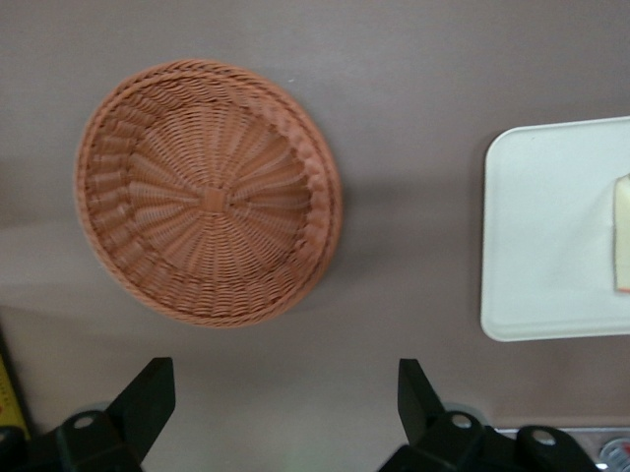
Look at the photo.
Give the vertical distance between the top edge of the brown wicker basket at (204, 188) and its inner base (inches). about 1.9in
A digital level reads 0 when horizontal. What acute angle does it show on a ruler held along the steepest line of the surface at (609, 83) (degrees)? about 0 deg
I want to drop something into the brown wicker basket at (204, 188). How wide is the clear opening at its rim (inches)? about 10.8in
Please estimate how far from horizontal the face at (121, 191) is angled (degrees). about 51 deg
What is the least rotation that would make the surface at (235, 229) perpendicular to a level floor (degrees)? about 88 deg
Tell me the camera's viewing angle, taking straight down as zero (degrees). about 18 deg
